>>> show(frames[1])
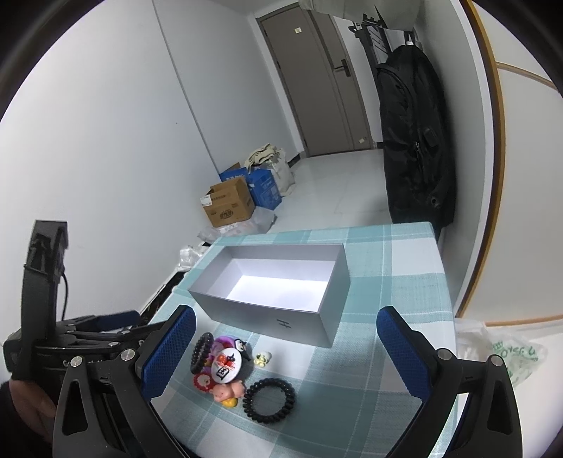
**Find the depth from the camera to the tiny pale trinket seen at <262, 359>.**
8.1 in

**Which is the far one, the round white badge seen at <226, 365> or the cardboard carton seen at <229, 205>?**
The cardboard carton

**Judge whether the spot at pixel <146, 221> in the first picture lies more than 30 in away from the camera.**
Yes

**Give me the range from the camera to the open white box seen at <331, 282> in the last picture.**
7.7 in

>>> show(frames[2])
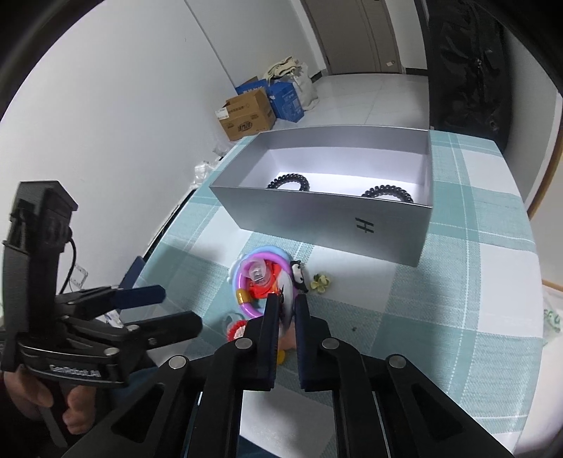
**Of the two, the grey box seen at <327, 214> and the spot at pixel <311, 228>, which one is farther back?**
The spot at pixel <311, 228>

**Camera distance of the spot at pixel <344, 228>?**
5.8 in

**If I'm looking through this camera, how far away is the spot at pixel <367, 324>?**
5.2 in

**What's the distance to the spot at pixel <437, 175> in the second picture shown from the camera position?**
7.1 in

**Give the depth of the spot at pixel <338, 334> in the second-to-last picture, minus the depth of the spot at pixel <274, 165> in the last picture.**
-1.6 in

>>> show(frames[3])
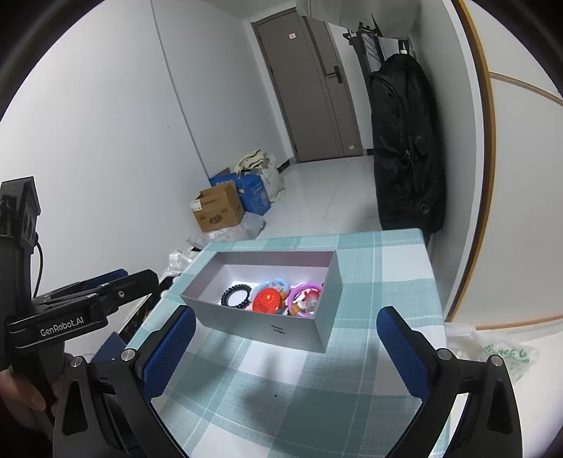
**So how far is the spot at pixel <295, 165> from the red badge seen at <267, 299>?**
98.2 in

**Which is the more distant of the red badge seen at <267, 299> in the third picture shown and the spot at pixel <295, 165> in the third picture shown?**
The spot at pixel <295, 165> in the third picture shown

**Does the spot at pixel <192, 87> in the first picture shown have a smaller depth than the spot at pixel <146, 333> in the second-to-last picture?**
No

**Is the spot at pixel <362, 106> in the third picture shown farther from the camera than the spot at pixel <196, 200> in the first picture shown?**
Yes

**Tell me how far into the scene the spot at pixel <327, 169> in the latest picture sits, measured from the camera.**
82.3 in

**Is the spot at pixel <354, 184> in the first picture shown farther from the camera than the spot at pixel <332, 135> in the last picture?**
No

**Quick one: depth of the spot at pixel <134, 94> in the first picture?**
29.9 in

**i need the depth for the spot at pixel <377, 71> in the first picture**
13.5 in

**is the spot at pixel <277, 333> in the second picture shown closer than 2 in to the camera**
No

